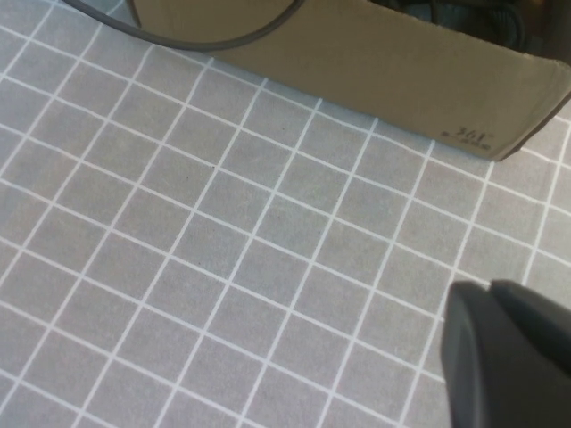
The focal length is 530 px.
Taking depth into account, the spot at <251, 321> and the spot at <156, 273> are 0.076 meters apart.
The vector from the spot at <94, 280> to the spot at <414, 157> has a length of 0.256 meters.
The spot at <136, 290> sits 0.379 meters from the camera.
Relative to the camera, the spot at <80, 319> sits at a depth of 0.371 meters.
